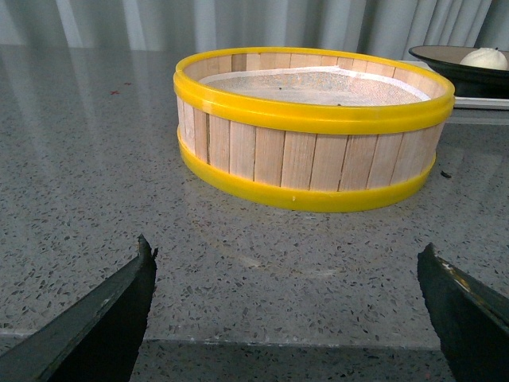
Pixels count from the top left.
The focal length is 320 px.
The fingertips would draw level with the plate at <474, 83> after a forward move of 32 centimetres.
The yellow-rimmed steamer basket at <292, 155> has a depth from the camera of 18 centimetres.
For alignment with the yellow-rimmed steamer basket, the direction of travel is right.
